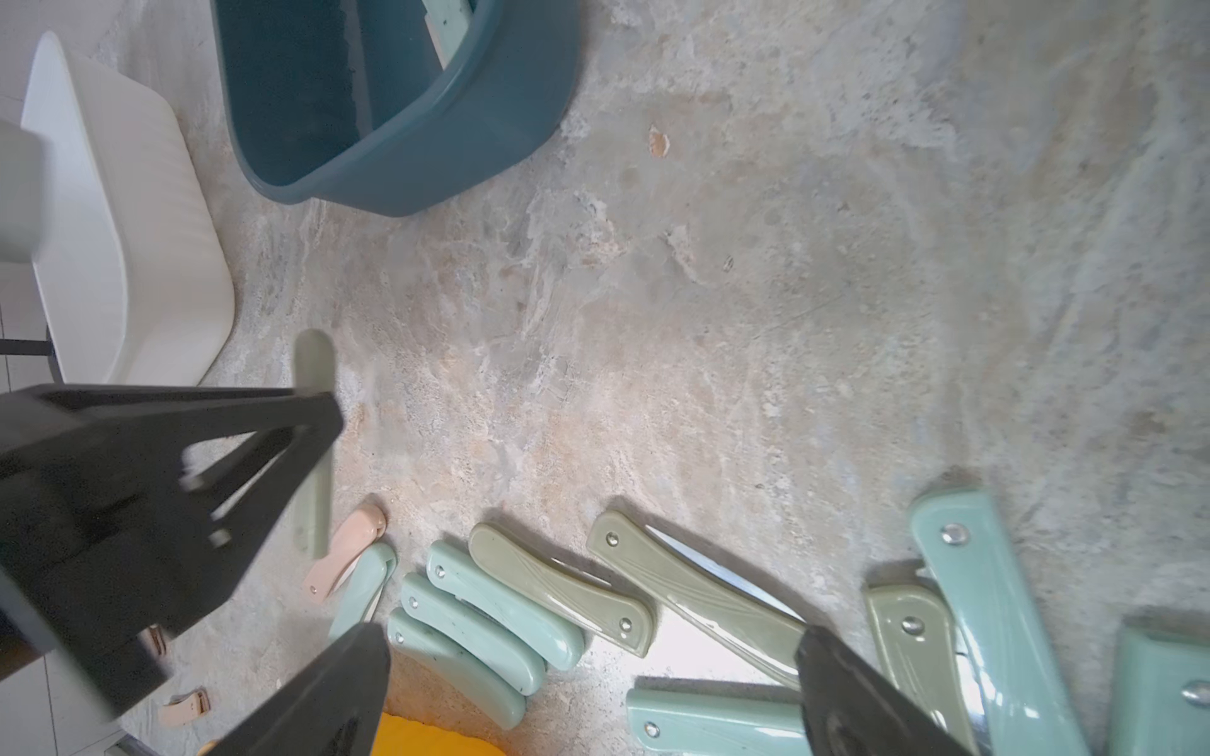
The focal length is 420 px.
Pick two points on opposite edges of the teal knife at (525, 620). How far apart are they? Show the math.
Physical size ≈ 9.6 cm
Endpoints: (428, 555), (580, 656)
Size in the image = √((580 − 428)² + (656 − 555)²) = 182 px
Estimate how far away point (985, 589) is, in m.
0.124
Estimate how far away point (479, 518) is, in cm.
22.9
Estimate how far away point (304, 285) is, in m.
0.291
